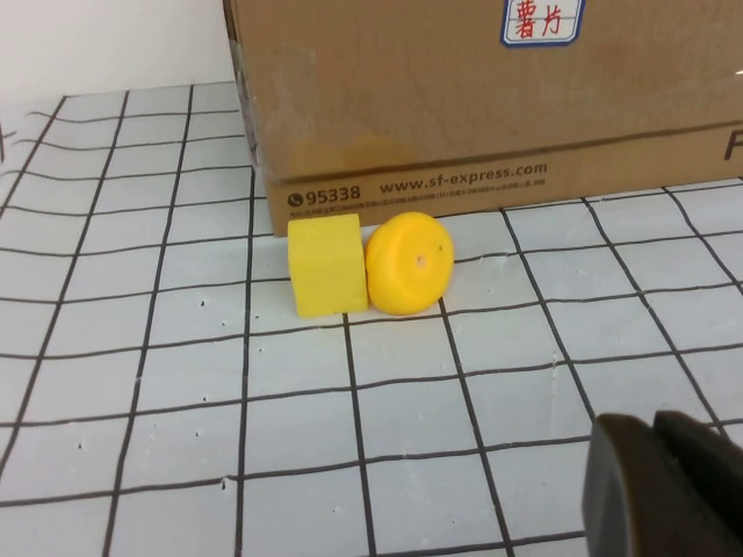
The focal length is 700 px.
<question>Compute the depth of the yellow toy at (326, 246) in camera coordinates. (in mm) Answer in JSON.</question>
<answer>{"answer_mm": 331}</answer>
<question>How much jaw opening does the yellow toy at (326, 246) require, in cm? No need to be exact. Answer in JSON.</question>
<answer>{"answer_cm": 3}</answer>
